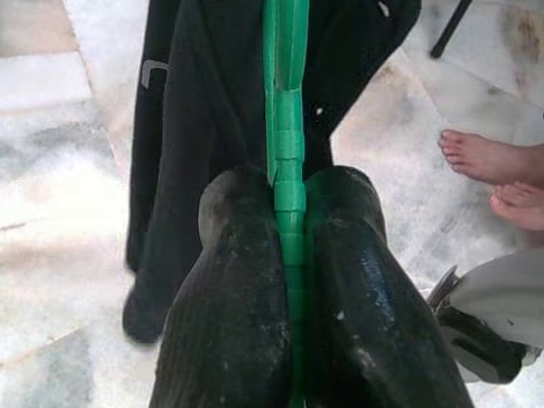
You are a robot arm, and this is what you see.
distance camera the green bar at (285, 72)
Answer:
8.3 cm
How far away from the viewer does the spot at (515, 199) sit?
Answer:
79.3 cm
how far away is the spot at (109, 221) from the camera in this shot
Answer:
76.9 cm
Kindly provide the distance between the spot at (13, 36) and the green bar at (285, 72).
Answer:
96.2 cm
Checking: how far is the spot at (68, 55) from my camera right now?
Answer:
85.5 cm
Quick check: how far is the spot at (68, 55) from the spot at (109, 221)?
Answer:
34.9 cm
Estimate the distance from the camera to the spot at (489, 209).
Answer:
90.8 cm
